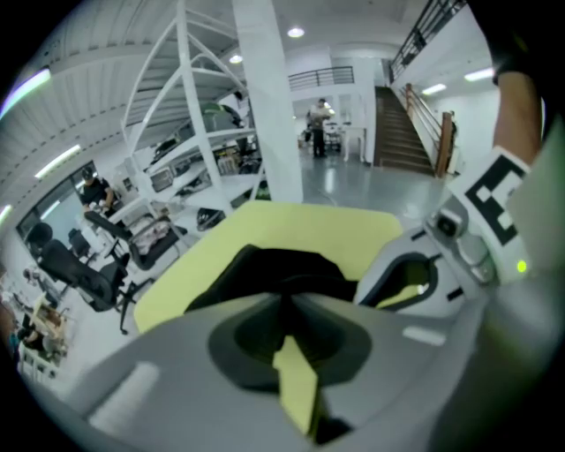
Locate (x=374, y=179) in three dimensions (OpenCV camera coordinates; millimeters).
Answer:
(1593, -823, 1984)

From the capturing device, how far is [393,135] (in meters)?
1.80

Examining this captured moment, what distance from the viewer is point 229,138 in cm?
96.4

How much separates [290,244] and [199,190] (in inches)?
46.22

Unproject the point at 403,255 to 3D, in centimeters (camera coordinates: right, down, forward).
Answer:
(10.9, 2.6, 9.4)

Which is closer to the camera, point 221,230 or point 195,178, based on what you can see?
point 221,230

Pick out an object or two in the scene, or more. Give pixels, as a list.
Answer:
- dark cloth (283, 264)

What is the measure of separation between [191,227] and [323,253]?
172.2cm

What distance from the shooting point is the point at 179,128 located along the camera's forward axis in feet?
4.08

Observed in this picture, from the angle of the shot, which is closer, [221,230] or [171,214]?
[221,230]

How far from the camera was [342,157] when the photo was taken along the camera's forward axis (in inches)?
132.08

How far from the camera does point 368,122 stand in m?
1.98

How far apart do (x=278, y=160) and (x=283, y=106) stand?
0.40 metres

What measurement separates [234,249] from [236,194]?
2.086 ft

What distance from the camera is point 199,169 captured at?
42.29 inches

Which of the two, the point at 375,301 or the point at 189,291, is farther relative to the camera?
the point at 189,291

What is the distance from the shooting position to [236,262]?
0.25m

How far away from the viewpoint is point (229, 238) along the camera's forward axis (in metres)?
0.41
